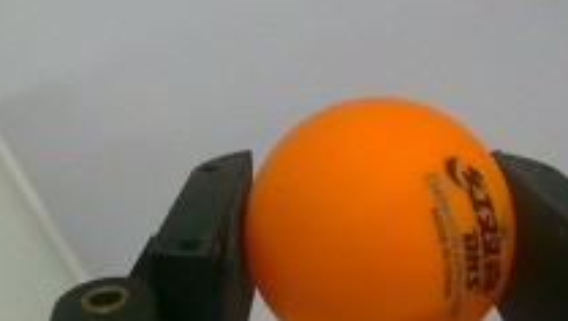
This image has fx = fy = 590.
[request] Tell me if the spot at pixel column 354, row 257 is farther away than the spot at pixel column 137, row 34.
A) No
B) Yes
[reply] A
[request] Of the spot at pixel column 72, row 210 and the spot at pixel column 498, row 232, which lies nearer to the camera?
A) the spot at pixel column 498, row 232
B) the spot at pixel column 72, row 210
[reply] A
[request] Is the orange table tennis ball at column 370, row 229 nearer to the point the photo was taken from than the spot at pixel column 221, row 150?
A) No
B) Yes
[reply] B
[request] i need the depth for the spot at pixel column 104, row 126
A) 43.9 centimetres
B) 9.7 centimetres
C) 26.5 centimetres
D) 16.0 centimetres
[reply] C
